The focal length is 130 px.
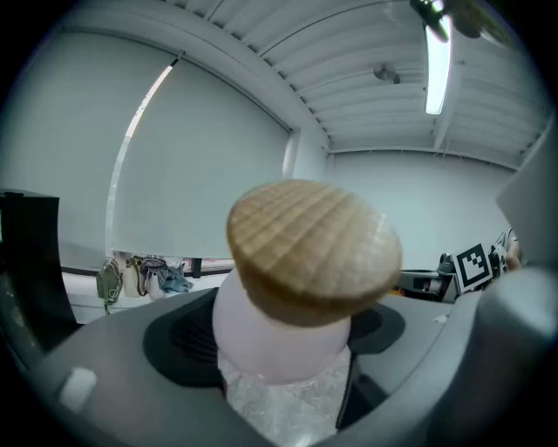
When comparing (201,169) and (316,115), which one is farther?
(316,115)

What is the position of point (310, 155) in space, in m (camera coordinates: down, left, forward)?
(-1.105, -0.526, 2.002)

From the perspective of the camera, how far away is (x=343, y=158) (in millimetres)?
2272

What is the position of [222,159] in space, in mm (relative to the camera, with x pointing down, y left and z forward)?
(-639, 565, 1191)

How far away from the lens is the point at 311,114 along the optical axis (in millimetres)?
1686

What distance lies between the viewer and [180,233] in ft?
3.39

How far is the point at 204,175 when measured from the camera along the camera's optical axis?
110.4 cm

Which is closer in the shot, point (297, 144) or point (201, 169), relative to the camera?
point (201, 169)

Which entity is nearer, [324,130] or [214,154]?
[214,154]

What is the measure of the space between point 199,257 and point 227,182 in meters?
0.82

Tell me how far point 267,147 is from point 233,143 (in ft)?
1.60

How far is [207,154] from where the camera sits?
42.49 inches

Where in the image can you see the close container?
(280,336)

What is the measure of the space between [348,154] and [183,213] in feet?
9.13

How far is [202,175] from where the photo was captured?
3.570 feet

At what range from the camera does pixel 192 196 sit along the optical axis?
1061 mm

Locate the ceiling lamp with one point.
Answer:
(434, 75)

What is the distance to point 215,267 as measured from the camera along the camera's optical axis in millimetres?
1475

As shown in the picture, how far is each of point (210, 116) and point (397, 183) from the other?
107.06 inches
